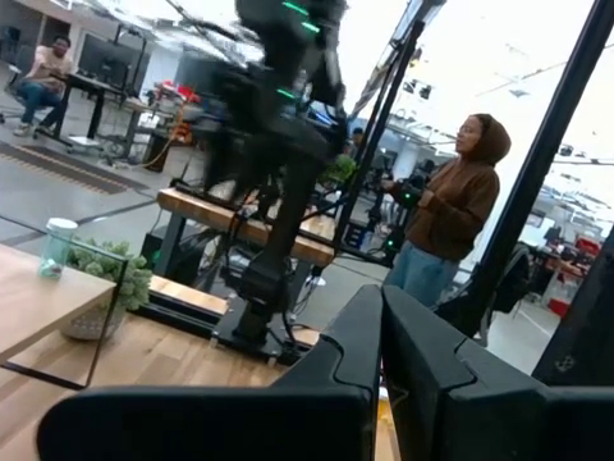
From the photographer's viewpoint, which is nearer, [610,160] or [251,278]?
[251,278]

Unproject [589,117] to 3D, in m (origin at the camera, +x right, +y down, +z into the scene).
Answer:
(2.773, -1.117, 3.794)

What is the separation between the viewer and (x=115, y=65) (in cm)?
483.6

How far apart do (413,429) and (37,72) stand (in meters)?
5.845

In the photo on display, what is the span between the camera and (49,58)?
478.2 cm

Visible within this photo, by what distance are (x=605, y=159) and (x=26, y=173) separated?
564.8cm

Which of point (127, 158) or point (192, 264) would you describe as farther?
point (127, 158)

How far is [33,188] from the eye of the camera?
12.178ft

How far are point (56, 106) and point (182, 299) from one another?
201.38 inches

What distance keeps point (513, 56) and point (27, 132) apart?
17.798ft

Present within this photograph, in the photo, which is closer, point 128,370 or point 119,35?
point 128,370

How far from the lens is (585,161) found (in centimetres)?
408.0

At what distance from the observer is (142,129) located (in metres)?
5.065

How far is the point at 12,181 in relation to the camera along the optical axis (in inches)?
145.73

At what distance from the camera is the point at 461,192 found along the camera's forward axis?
6.453 ft

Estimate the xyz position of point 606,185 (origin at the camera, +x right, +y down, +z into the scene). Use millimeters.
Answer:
(3155, -480, 4036)

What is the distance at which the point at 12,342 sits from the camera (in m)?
0.360
